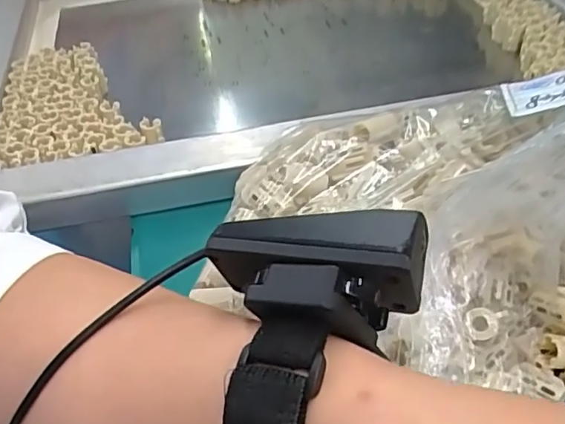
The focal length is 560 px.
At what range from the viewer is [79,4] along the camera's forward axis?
60.2 cm

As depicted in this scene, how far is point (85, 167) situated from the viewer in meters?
0.338

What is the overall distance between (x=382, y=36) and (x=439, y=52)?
2.22 inches

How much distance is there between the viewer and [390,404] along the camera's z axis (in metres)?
0.147

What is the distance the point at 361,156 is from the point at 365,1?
36.1 centimetres

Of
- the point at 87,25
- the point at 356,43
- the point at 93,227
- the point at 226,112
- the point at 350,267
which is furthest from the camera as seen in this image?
the point at 87,25

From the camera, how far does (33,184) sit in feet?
1.065

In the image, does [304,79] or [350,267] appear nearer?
[350,267]

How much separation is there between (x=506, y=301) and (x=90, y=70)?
0.342m

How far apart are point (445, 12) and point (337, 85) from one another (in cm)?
19.7

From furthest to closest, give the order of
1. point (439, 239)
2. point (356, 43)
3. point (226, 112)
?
point (356, 43)
point (226, 112)
point (439, 239)

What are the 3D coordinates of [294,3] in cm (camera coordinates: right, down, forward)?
(1.0, -20.3, 56.7)

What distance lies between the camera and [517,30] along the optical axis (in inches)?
18.19

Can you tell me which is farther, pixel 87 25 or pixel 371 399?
pixel 87 25

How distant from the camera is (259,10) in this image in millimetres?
558

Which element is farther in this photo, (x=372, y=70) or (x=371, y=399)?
(x=372, y=70)

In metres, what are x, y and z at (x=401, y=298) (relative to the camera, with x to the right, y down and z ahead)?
(0.038, 0.028, 0.182)

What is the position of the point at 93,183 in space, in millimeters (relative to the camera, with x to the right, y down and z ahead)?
(-112, -17, 326)

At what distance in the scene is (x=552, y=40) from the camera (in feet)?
1.428

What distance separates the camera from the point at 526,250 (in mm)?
253

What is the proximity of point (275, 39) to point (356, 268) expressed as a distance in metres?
0.380

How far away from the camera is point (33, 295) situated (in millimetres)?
220

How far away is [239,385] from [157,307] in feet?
0.191
